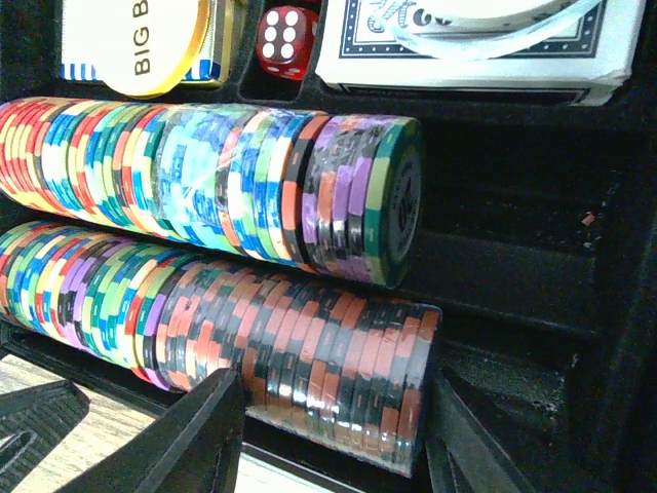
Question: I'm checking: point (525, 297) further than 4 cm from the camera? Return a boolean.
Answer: true

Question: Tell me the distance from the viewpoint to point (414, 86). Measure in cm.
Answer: 9.2

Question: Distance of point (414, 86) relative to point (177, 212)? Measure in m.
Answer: 0.065

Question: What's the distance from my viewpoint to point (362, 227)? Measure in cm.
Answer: 8.0

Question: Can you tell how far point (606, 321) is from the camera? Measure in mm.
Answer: 80

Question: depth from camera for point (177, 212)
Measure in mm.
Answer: 101

